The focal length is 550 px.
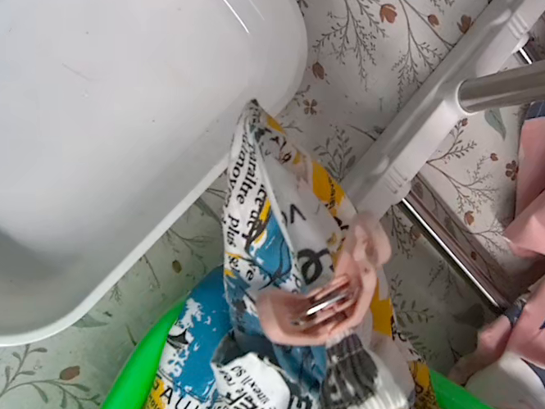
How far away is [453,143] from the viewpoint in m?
0.436

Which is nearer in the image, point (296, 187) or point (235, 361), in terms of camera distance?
point (296, 187)

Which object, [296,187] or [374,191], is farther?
[374,191]

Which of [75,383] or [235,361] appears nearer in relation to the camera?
[235,361]

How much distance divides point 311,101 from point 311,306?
0.714ft

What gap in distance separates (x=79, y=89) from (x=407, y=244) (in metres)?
0.254

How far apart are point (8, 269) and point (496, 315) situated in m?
0.336

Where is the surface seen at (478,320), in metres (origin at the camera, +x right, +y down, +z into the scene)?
(0.177, 0.093, 0.455)

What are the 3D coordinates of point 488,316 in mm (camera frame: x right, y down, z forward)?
(188, 90, 456)

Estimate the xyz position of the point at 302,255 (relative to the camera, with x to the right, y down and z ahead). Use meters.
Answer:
(0.013, 0.018, 0.217)

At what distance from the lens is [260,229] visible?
8.97 inches

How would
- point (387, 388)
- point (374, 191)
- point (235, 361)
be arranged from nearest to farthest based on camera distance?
point (387, 388), point (235, 361), point (374, 191)

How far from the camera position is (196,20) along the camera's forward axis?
1.233 ft

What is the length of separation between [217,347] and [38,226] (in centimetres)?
15.3

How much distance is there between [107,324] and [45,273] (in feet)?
0.158

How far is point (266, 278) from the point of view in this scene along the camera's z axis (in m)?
0.232

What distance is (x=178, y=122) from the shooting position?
378mm

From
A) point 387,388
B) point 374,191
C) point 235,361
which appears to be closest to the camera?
point 387,388

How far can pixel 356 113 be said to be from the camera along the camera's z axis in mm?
414

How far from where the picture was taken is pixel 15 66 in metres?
0.353

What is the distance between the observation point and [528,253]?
446 millimetres

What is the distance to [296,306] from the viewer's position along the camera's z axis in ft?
0.719

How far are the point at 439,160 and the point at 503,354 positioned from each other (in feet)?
0.485
